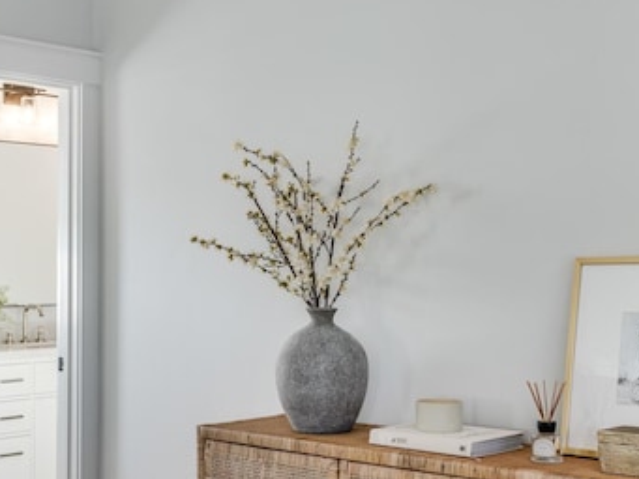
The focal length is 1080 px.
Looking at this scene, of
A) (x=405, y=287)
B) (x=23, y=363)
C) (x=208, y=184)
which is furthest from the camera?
(x=23, y=363)

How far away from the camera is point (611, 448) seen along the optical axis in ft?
7.59

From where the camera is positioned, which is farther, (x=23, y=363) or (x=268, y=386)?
(x=23, y=363)

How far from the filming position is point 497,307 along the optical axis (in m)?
2.90

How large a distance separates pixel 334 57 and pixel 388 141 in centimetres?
35

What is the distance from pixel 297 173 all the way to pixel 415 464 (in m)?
1.18

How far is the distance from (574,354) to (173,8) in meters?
1.98

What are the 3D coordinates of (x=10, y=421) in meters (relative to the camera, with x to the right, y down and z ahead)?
(-1.49, 0.88, 5.10)

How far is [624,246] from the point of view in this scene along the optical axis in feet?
8.74

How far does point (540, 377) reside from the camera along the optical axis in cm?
280

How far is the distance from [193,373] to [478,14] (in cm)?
157

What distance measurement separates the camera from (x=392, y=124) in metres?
3.16

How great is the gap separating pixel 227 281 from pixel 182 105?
66 cm

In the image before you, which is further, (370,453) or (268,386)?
(268,386)

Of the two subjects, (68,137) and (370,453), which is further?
(68,137)

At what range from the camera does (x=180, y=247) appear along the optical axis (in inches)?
148

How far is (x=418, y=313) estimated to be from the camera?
10.1ft

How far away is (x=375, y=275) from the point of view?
318 centimetres

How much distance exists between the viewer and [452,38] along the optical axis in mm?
3028

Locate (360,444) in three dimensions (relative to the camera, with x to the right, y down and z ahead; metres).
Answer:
(0.10, 0.52, 2.74)

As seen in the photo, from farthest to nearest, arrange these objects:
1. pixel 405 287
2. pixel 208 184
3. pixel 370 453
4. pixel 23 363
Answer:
pixel 23 363 > pixel 208 184 > pixel 405 287 > pixel 370 453

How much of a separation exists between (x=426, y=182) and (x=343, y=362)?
568 mm

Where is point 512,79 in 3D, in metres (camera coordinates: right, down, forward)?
(0.51, -0.42, 2.90)
